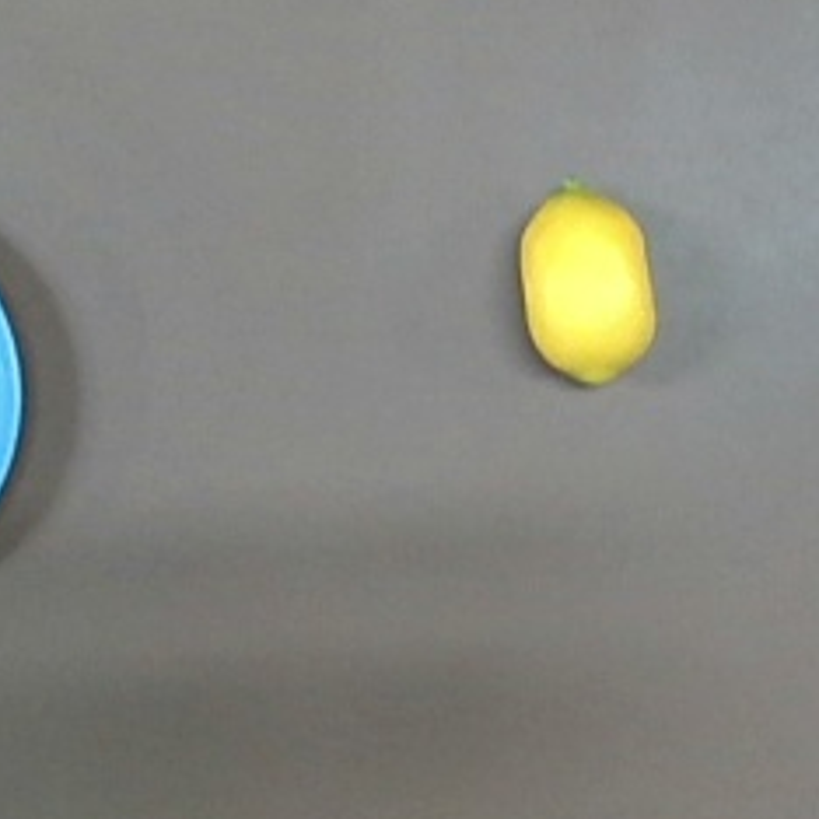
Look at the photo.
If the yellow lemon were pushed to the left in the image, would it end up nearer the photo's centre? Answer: yes
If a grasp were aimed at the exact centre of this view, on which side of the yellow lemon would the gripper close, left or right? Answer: left
